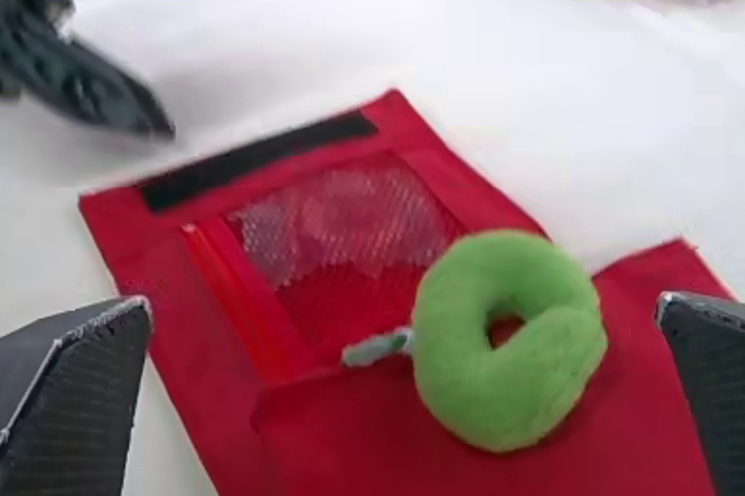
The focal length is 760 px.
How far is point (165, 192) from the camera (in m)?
0.357
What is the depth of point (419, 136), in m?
0.382
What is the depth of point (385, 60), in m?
0.437
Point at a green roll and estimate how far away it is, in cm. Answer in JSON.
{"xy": [508, 394], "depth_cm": 21.6}
